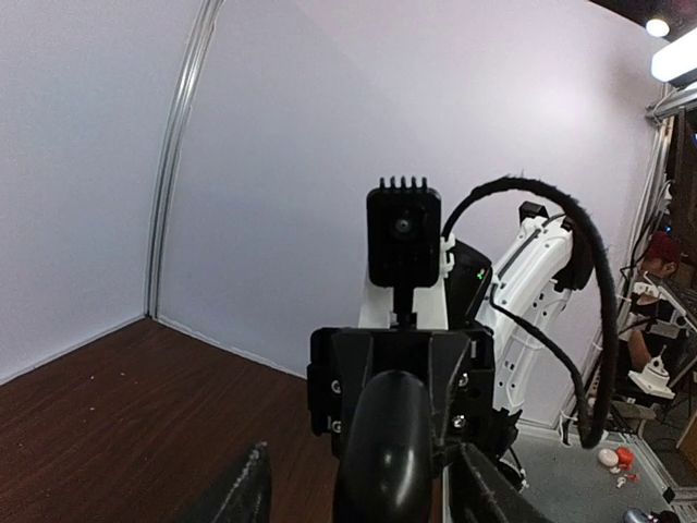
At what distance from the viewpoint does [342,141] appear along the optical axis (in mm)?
685

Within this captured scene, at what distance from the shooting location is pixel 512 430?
46.4 centimetres

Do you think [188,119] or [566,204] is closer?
[566,204]

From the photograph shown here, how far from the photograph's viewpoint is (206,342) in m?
0.746

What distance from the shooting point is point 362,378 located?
148 millimetres

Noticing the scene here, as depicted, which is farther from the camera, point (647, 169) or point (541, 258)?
point (647, 169)

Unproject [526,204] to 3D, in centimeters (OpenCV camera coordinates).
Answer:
(21.2, -8.6, 42.3)

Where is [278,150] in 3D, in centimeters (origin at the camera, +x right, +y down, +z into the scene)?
(-16.4, -25.0, 71.2)

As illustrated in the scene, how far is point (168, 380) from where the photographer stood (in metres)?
0.578

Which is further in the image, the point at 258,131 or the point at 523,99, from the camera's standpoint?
the point at 258,131

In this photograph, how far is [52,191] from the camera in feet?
1.520

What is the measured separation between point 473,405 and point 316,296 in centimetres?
58.9

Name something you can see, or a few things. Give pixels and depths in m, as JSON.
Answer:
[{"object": "case", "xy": [394, 441], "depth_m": 0.082}]

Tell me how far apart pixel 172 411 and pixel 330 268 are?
1.320ft

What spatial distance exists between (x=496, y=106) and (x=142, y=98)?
0.711 meters

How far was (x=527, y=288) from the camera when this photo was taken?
0.345 meters

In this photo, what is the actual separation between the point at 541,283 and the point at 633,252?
0.416 m

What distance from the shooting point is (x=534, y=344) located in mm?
441
